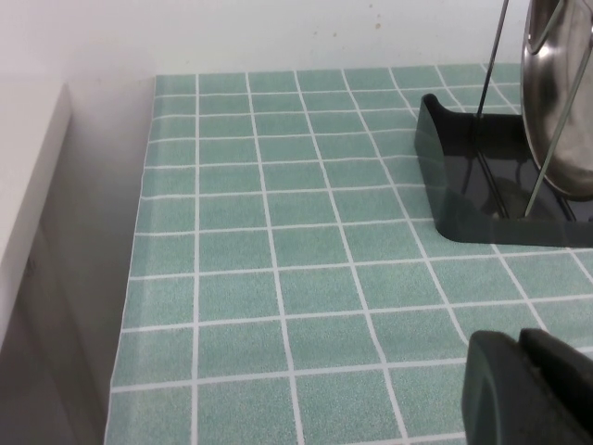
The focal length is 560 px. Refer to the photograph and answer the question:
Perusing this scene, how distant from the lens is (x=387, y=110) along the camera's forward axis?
0.512 m

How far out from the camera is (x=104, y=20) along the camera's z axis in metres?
0.504

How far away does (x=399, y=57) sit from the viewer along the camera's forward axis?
569mm

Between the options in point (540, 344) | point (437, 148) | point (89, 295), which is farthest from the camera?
point (89, 295)

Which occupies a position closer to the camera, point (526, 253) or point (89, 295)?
point (526, 253)

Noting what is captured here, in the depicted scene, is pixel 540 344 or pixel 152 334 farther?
pixel 152 334

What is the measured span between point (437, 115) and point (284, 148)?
13.5 centimetres

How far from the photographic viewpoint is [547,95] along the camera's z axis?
414 millimetres

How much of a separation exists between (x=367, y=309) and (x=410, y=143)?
0.193 metres

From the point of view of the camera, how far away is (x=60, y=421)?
2.569 feet

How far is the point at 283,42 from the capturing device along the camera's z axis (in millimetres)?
541

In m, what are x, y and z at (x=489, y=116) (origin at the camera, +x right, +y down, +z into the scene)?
(0.169, -0.098, 0.485)

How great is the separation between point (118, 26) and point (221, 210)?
0.758 ft

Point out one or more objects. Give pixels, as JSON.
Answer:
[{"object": "rack", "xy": [454, 177]}]

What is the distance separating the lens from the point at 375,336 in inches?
12.44

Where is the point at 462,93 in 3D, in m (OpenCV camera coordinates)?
(0.164, -0.132, 0.543)

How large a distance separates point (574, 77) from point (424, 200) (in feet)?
0.445

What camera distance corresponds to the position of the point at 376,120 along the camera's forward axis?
1.632ft
